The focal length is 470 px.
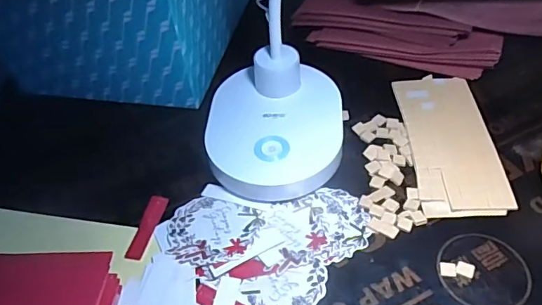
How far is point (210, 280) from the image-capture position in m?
0.337

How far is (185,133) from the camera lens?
45.5 cm

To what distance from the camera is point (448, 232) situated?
13.98 inches

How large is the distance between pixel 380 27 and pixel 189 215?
289mm

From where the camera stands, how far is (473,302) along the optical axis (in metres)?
0.315

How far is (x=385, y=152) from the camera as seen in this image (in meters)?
0.409

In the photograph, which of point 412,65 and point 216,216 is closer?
point 216,216

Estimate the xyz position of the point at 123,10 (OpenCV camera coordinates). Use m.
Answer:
(-0.126, -0.119, 0.408)

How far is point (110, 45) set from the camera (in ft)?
1.431

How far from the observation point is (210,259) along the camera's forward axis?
1.127ft

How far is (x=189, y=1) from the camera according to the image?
0.427 meters

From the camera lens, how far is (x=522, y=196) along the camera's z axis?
37.1 centimetres

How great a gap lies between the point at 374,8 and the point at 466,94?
13.9 centimetres

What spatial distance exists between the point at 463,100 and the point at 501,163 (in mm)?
80

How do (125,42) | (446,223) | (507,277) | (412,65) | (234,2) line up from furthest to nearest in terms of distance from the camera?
(234,2)
(412,65)
(125,42)
(446,223)
(507,277)

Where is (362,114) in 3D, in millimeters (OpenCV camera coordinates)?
(87, -35, 448)

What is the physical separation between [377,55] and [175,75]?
0.211m

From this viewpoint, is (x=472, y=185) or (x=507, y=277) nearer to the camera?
(x=507, y=277)

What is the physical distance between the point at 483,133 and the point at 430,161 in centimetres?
6.1

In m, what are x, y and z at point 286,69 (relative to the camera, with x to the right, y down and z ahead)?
(0.014, -0.073, 0.429)

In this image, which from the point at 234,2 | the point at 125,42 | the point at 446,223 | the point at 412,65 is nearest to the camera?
the point at 446,223

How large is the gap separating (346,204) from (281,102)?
0.373 ft

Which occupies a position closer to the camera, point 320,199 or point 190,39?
point 320,199
